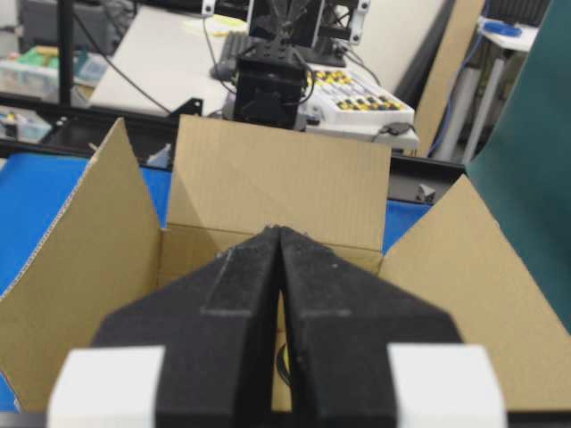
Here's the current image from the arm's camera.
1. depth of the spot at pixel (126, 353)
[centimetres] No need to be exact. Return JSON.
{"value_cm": 8}
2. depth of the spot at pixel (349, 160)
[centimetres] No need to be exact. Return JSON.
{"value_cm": 45}
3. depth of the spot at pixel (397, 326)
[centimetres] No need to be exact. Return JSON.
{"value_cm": 9}
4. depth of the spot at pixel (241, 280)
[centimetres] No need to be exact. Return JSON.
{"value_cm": 11}
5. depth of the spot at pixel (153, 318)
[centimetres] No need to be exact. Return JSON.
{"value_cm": 10}
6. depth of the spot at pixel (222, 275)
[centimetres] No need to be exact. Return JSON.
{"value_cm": 12}
